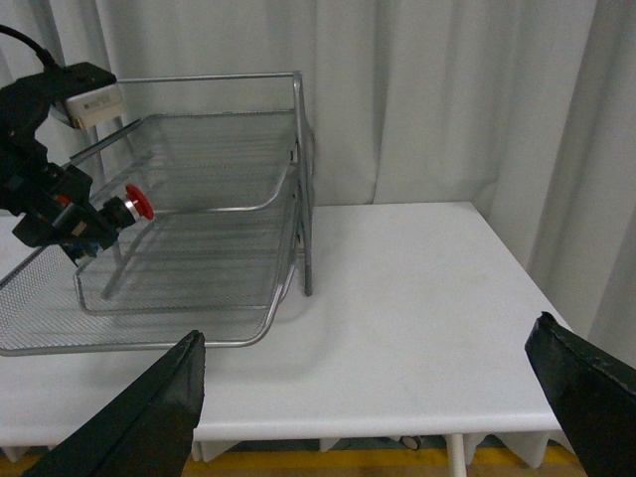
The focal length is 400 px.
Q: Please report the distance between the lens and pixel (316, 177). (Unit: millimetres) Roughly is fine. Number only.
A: 715
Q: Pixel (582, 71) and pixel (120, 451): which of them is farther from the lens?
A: pixel (582, 71)
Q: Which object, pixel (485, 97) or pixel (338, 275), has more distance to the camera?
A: pixel (485, 97)
